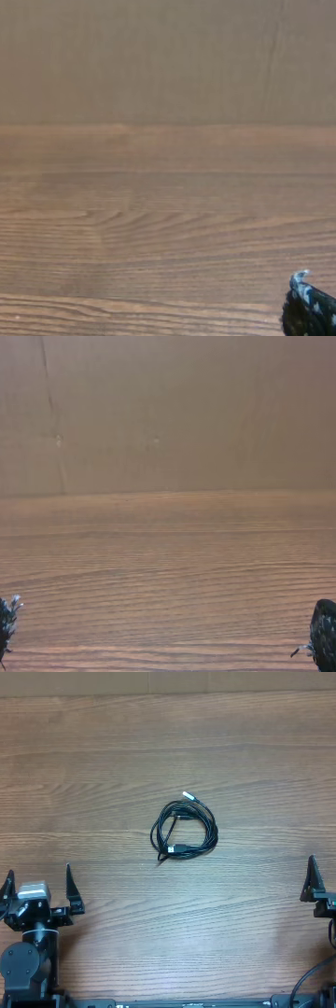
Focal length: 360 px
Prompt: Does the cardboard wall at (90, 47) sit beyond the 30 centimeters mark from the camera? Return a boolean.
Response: true

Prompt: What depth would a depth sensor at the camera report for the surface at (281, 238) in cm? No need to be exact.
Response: 38

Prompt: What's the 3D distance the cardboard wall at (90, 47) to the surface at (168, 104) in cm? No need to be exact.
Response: 16

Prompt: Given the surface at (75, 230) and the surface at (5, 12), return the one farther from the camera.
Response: surface at (5, 12)

